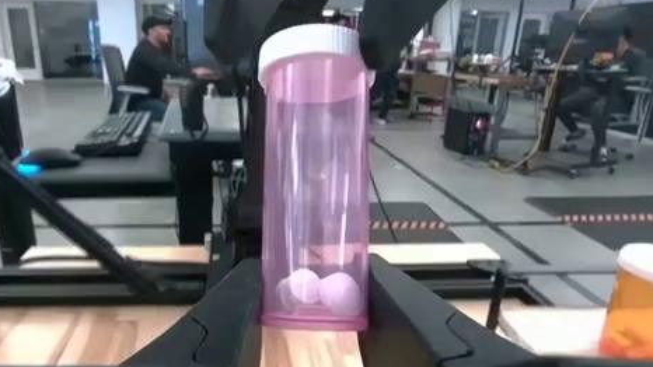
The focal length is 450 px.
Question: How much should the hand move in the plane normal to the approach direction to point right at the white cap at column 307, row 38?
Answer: 1 millimeter to the left, then 54 millimeters up

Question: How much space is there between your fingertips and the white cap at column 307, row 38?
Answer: 54 millimeters

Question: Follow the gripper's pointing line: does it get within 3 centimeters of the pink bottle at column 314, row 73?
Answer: nope

